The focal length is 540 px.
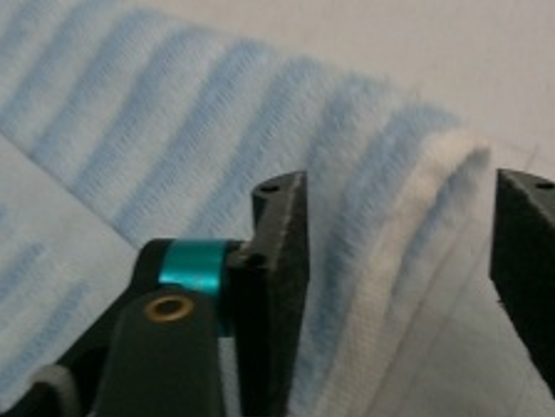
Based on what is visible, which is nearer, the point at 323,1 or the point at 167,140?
the point at 167,140

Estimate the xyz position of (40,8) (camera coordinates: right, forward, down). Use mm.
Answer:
(-76, 183, -65)

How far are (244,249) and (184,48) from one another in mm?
81

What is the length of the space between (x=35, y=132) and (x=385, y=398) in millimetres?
123

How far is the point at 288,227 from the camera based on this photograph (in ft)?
0.263

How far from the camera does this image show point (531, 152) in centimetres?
12.8

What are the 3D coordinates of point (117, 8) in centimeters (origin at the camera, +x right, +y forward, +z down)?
(-4.7, 16.7, -6.0)

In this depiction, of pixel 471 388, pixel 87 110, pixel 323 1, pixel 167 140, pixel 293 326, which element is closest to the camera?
pixel 293 326

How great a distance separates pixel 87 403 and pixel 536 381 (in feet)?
0.272

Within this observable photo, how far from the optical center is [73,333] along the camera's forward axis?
10.9 centimetres

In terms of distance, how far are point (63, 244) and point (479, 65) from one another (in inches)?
4.55

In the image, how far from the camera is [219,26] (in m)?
0.173

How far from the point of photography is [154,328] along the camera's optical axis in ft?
0.213

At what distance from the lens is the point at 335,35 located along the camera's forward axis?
0.162 metres

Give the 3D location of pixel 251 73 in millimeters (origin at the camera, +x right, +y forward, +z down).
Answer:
(-6, 123, -31)

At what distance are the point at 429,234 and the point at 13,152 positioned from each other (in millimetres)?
117

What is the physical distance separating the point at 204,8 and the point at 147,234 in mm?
95

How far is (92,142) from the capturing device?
14.2 centimetres

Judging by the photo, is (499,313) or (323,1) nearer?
(499,313)

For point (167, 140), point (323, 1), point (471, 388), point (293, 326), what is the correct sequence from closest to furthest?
point (293, 326) → point (471, 388) → point (167, 140) → point (323, 1)

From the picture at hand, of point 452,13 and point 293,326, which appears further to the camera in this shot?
point 452,13

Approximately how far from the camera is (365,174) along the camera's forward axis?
9.5 centimetres

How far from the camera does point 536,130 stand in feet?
0.429
